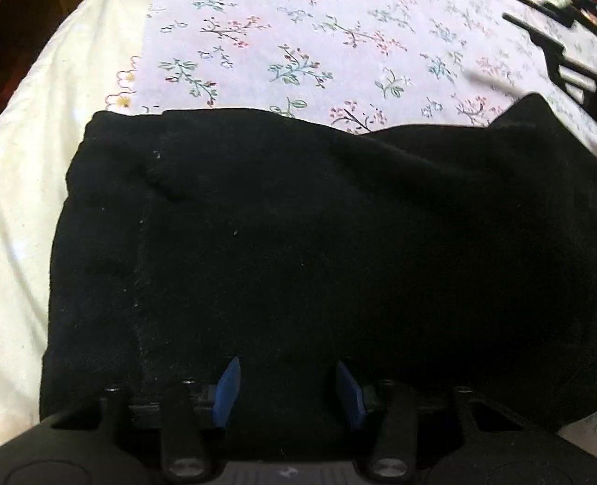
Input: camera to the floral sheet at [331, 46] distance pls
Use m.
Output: 0.238 m.
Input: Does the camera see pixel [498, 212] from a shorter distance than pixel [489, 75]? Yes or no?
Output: Yes.
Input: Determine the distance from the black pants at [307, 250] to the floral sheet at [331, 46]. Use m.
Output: 0.185 m.
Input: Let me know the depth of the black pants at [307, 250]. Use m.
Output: 0.145 m.
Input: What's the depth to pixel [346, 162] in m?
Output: 0.163 m.
